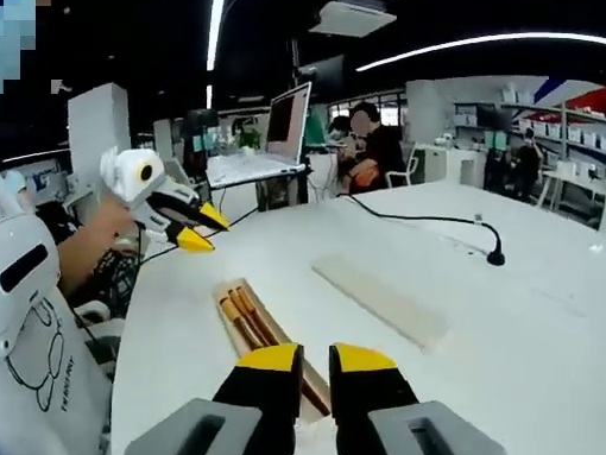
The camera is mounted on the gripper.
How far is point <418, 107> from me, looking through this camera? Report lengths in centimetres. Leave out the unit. 466.5
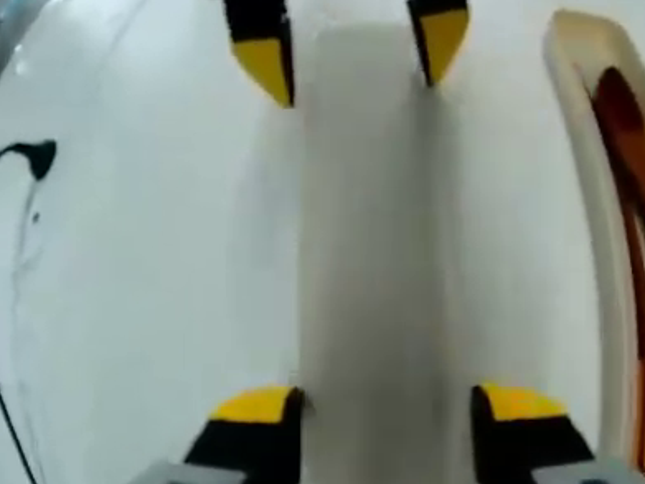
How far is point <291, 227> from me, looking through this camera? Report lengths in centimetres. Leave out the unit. 15.0
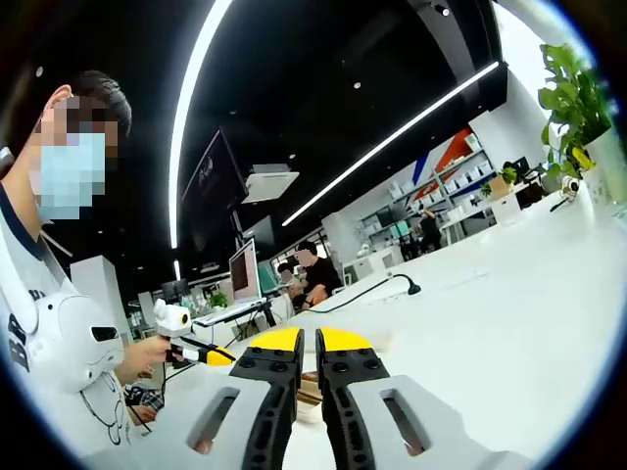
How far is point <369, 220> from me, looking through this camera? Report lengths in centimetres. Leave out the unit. 550.7
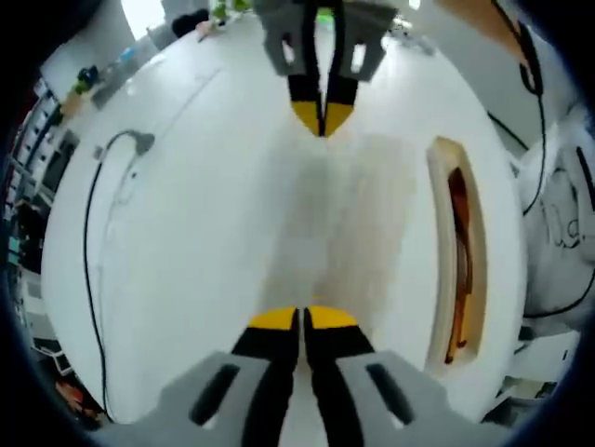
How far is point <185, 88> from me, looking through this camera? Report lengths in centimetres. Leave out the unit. 25.3
